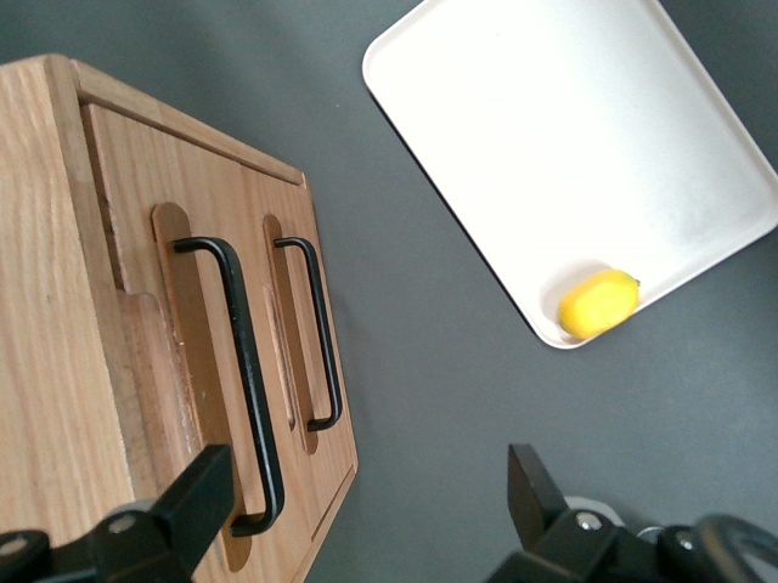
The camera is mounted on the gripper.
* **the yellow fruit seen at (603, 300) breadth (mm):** 50
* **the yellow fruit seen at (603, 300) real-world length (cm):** 8.2
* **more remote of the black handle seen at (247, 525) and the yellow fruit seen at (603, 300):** yellow fruit
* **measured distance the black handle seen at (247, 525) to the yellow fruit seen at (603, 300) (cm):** 35.2
